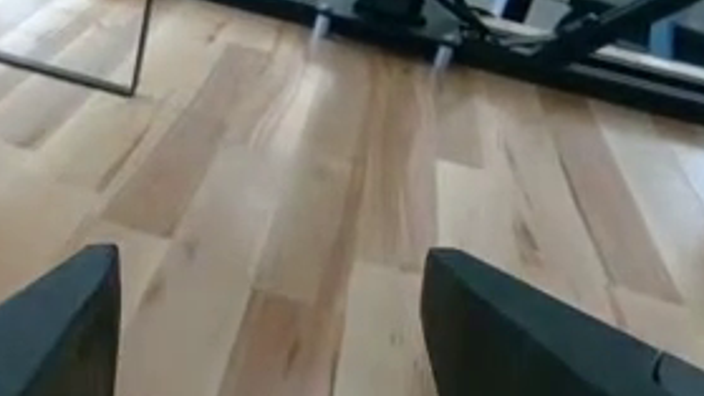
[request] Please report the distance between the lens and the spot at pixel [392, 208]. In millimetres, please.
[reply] 476
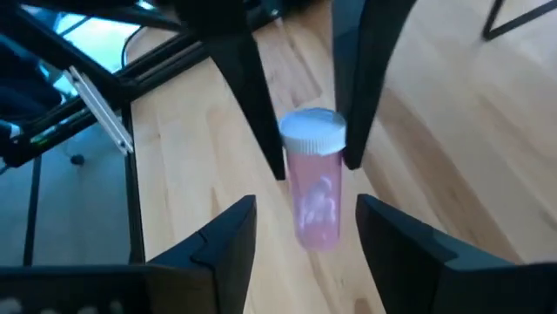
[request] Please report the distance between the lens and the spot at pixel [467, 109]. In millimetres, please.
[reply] 319
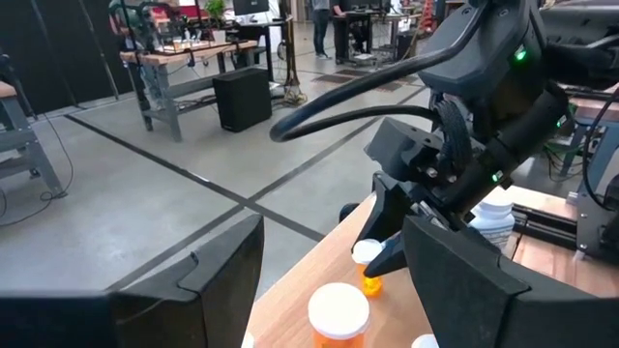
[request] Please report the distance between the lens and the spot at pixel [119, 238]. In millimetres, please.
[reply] 1913
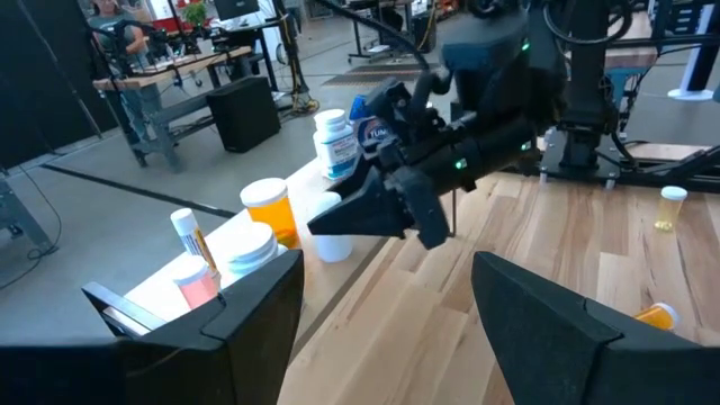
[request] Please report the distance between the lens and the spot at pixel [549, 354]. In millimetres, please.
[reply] 71
